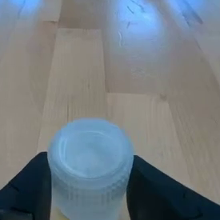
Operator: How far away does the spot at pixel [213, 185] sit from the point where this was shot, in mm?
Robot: 160 mm
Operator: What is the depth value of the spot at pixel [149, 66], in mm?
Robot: 240 mm
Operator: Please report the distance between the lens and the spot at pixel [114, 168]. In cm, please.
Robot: 9 cm
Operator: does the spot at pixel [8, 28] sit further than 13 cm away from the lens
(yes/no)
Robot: yes
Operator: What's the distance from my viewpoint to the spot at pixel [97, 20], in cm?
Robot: 29 cm
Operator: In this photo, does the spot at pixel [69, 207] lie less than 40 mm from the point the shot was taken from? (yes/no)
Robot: no
